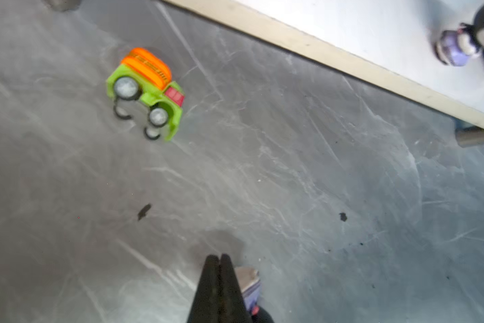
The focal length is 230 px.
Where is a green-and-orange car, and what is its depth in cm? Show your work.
Location: (144, 89)
Edges: (115, 70), (180, 120)
Apparent span = √((180 − 115)² + (120 − 70)²) = 82 px
Actual span ≈ 4.5 cm
Distance from the camera = focal length × actual span ÷ apparent span = 230 × 4.5 ÷ 82 = 12.6 cm
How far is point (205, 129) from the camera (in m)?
0.169
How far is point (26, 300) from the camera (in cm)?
11.4
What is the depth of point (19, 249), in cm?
11.7
